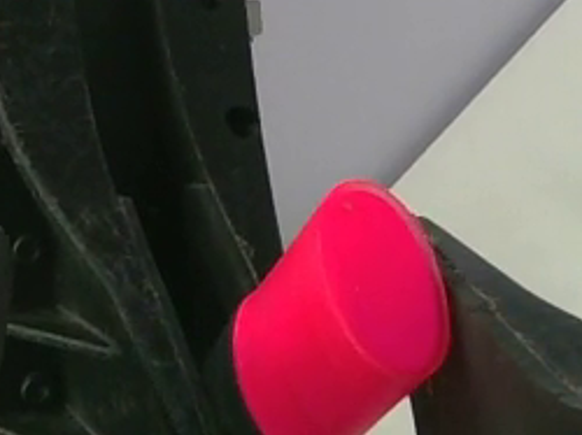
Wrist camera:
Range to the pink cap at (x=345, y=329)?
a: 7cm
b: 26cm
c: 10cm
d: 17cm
c
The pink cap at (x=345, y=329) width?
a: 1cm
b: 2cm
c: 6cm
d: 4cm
b
